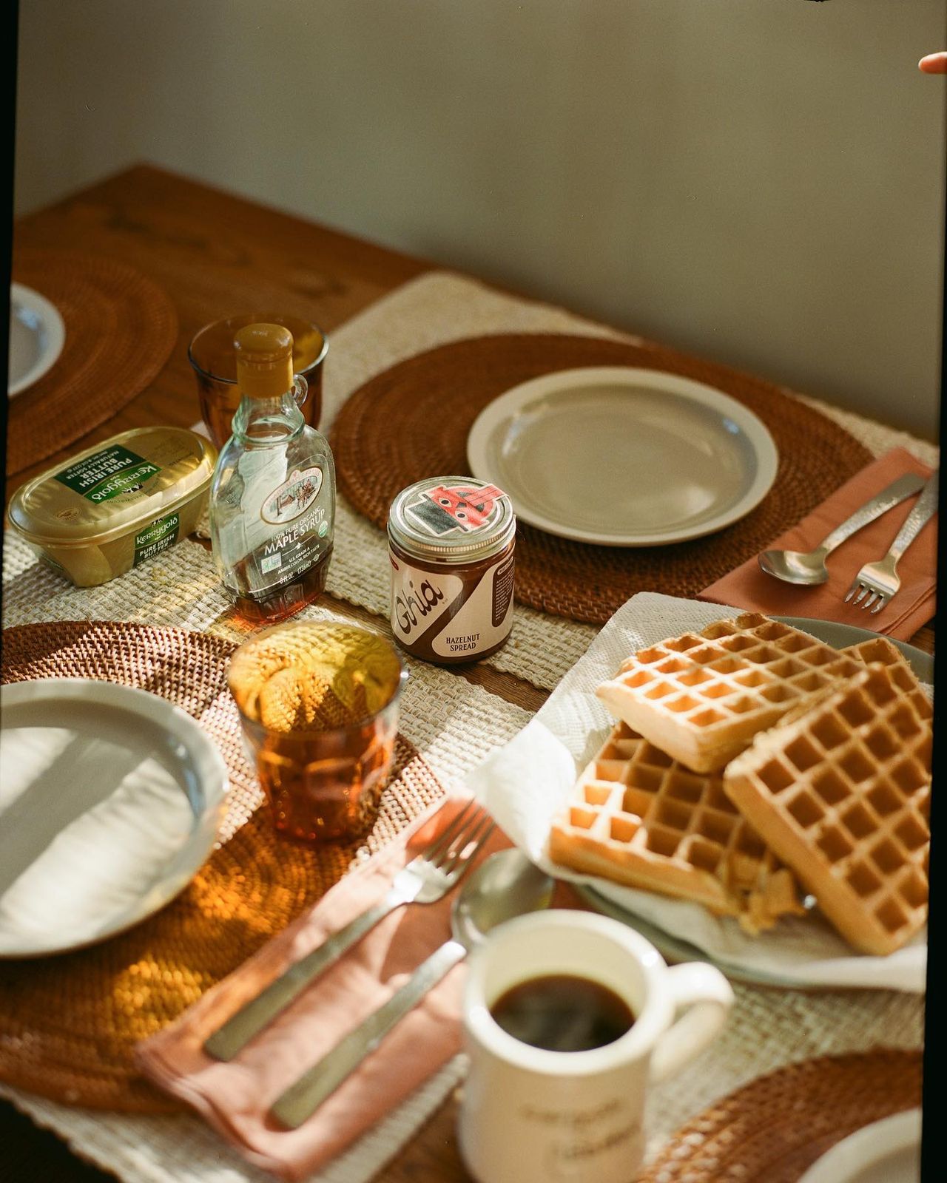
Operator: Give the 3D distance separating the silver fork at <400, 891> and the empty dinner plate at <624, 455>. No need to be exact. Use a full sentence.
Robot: Taking depth into account, the silver fork at <400, 891> and the empty dinner plate at <624, 455> are 490 millimetres apart.
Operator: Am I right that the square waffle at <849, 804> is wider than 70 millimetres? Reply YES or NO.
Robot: YES
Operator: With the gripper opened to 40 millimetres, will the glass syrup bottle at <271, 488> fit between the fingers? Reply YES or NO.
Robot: NO
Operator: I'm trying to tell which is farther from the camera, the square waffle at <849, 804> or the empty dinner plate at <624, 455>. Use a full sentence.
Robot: Looking at the square waffle at <849, 804> and the empty dinner plate at <624, 455>, the one further back is the empty dinner plate.
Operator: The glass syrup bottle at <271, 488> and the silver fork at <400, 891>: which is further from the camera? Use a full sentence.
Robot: Comparing the silver fork at <400, 891> and the glass syrup bottle at <271, 488>, the more distant object is the glass syrup bottle.
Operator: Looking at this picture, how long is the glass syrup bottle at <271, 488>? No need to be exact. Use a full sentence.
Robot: Based on the photo, the length of the glass syrup bottle at <271, 488> is estimated at 179 millimetres.
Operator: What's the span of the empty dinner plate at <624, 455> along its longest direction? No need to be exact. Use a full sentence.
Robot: The real-world length of the empty dinner plate at <624, 455> comes to approximately 223 millimetres.
